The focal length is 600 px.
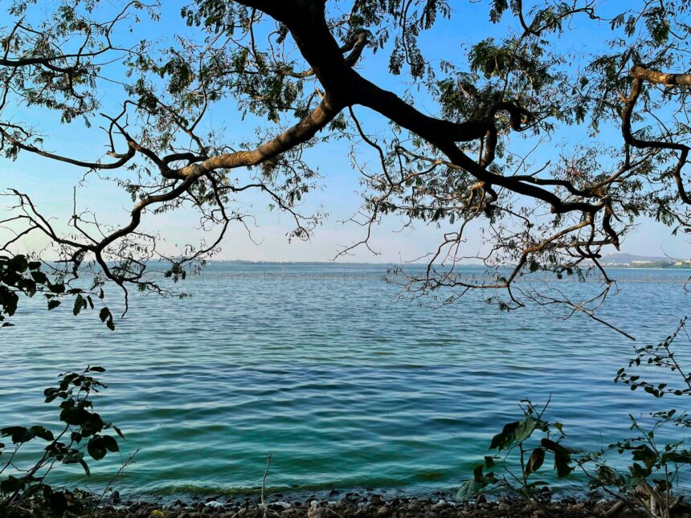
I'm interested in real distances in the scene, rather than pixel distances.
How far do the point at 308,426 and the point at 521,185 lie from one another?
618cm

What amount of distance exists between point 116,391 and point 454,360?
329 inches

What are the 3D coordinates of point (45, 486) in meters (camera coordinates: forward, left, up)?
(3.17, 1.58, -1.20)

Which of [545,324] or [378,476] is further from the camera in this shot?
[545,324]

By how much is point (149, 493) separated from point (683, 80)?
6.85 metres

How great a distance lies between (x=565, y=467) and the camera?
2807 millimetres

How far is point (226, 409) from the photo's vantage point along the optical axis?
10484 mm

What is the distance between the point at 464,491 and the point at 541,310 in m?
31.5

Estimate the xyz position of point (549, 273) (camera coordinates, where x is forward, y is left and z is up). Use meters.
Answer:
(8.34, -2.83, -0.20)

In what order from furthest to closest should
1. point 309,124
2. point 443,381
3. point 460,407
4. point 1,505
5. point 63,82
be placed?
point 443,381
point 460,407
point 63,82
point 309,124
point 1,505

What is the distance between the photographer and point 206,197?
6797mm

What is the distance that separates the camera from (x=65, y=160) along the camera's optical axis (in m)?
5.06

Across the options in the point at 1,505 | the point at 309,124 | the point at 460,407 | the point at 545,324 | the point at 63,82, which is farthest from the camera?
the point at 545,324

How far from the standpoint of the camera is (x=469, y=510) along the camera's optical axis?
6355 millimetres

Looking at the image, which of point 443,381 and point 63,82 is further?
point 443,381

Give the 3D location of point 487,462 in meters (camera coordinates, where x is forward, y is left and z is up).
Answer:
(3.31, -0.78, -1.12)

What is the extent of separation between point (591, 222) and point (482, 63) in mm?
2174

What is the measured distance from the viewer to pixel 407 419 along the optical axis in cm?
998

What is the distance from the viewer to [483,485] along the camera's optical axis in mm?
3305

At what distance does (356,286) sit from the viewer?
190ft

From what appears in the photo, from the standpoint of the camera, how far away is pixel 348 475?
765 centimetres

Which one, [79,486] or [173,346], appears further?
[173,346]

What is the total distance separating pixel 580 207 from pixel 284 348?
44.3ft
